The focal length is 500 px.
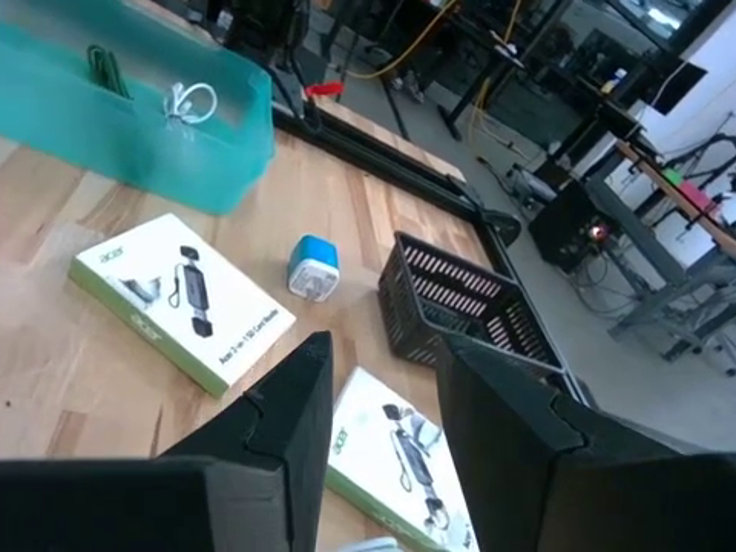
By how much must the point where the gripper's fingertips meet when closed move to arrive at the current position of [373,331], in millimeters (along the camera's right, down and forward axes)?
(-2, 27, 297)

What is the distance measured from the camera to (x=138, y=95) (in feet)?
1.493

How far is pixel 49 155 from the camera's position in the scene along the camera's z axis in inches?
13.29

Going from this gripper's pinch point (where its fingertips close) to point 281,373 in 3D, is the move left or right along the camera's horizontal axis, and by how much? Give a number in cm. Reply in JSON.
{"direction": "left", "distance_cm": 2.1}

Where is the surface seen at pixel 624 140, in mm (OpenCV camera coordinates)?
(1800, -953, 3566)

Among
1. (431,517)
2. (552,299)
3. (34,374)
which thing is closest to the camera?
(34,374)

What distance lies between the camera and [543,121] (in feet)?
16.166

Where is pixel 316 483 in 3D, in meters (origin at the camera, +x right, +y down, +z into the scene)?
(-0.009, 0.035, 0.083)

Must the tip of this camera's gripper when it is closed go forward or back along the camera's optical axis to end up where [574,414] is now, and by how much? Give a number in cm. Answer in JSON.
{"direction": "back", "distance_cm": 3.8}

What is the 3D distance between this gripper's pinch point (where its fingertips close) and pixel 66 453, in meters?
0.188

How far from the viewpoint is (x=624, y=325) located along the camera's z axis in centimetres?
313.9

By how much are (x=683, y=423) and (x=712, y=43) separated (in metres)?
3.715

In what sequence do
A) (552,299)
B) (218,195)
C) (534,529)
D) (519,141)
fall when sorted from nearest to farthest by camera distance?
1. (534,529)
2. (218,195)
3. (552,299)
4. (519,141)

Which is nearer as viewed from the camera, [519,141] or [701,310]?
[701,310]

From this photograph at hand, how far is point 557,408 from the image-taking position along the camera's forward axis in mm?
74

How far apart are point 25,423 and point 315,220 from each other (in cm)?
30.8

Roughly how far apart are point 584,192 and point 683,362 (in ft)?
4.397

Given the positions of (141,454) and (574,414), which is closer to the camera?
(574,414)

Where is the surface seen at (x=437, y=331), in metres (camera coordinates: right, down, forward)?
(0.051, 0.041, 0.372)

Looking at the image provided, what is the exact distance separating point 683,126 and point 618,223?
189.2cm

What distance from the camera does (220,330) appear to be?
295mm

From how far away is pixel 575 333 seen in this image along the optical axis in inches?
112.60

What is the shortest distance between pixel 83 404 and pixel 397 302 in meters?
0.240

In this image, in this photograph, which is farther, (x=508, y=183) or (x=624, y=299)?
(x=508, y=183)

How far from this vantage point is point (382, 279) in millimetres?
448

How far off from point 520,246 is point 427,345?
3.109 m

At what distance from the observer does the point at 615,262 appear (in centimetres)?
348.8
